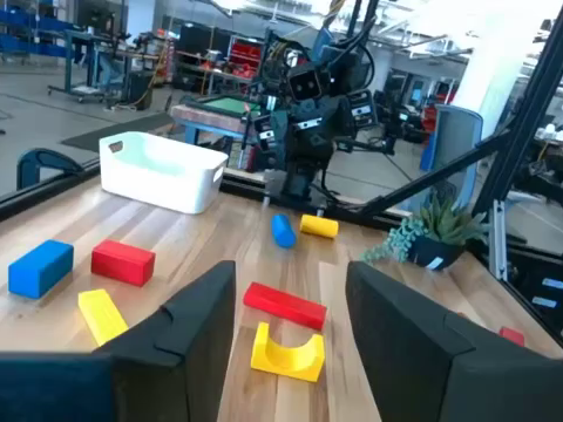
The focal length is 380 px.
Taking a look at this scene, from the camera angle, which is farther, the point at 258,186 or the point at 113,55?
the point at 113,55

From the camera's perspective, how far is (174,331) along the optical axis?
0.07m

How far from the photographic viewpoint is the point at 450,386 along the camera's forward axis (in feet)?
0.20

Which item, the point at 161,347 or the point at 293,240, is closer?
the point at 161,347

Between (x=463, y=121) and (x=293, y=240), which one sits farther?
(x=463, y=121)

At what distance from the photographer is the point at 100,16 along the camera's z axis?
3977 millimetres

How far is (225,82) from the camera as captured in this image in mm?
4215

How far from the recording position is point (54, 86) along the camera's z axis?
4866 mm

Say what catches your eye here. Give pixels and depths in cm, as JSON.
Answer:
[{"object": "yellow arch", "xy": [286, 353], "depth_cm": 34.8}]

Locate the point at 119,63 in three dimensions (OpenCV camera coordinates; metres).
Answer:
(-1.868, -1.691, 4.270)

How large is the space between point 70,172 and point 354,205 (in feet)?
1.76

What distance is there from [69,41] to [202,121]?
323.0 cm

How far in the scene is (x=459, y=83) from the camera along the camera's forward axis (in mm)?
4022

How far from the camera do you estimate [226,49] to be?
13.632 ft

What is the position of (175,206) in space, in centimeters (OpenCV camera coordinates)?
(-17.4, -0.7, 61.5)

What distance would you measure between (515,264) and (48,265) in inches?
32.48

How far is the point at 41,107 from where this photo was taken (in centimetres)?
426.8

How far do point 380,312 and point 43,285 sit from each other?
0.37m
